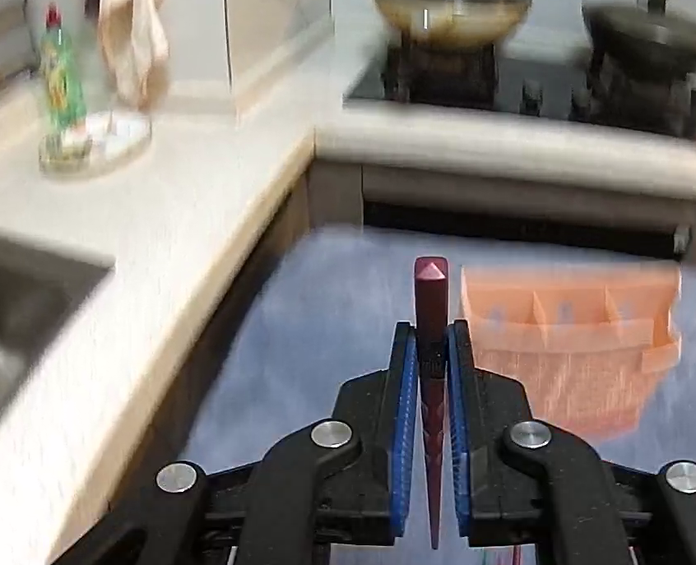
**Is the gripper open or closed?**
Closed on a thin object

**Determine whether the surface at 354,49 is positioned at a distance of less than 0.6m from the camera.**
no

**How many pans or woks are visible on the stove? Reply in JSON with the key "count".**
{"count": 2}

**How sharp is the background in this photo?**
The background is blurry, as if the camera was moving.

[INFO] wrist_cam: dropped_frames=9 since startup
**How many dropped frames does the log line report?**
9 frames

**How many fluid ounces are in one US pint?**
There are 16 US fluid ounces in one US pint.

